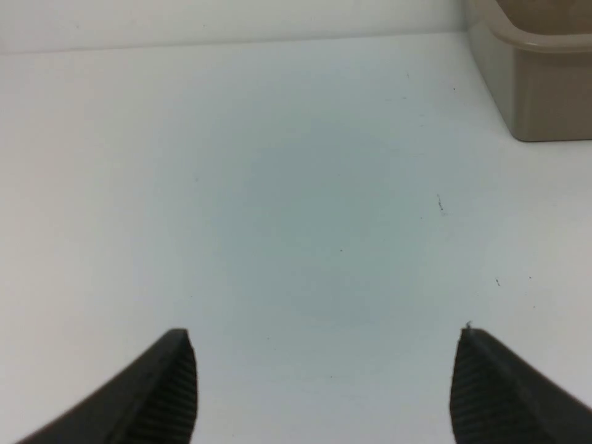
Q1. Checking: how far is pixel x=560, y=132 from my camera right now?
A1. The camera is 40.7 centimeters from pixel x=560, y=132.

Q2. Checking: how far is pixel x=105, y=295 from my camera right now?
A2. The camera is 32.0 centimeters from pixel x=105, y=295.

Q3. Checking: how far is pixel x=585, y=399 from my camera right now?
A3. The camera is 25.6 centimeters from pixel x=585, y=399.

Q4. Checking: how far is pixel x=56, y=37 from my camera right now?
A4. The camera is 55.4 centimeters from pixel x=56, y=37.

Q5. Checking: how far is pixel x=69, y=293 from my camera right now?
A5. The camera is 32.1 centimeters from pixel x=69, y=293.

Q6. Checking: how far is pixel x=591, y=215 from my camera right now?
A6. The camera is 35.5 centimeters from pixel x=591, y=215.

